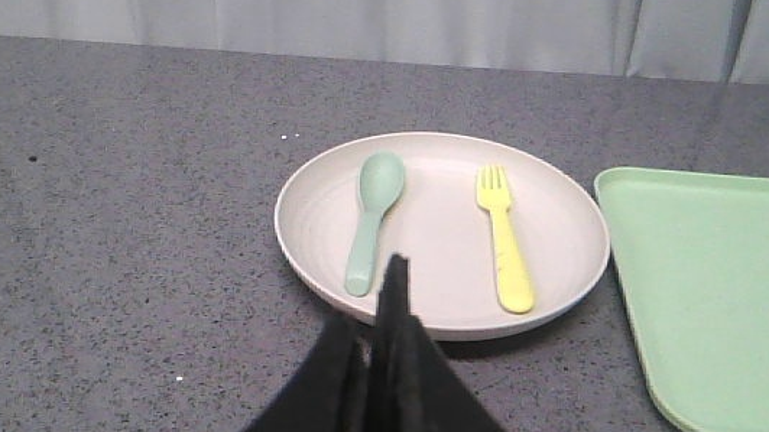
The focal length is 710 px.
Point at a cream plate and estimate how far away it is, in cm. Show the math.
Pixel: (435, 227)
Opposite edges: (278, 198), (601, 271)
Span in pixels = √((601 - 278)² + (271 - 198)²) = 331 px
Real span ≈ 22.0 cm
Distance from the camera = focal length · real span / span in pixels = 710 · 22.0 / 331 = 47.2 cm
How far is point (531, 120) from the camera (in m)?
0.680
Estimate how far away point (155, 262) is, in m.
0.481
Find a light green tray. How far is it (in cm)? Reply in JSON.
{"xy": [729, 260], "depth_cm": 50.3}
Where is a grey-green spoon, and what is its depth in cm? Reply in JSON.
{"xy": [382, 178], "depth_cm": 53.4}
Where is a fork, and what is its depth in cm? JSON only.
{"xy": [493, 198], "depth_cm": 53.3}
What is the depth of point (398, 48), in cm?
77.4
